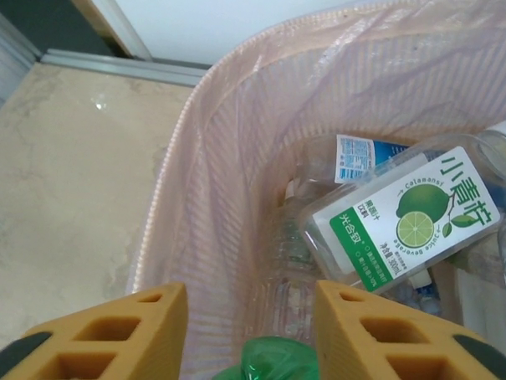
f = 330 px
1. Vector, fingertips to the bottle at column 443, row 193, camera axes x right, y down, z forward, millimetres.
[117, -24, 104]
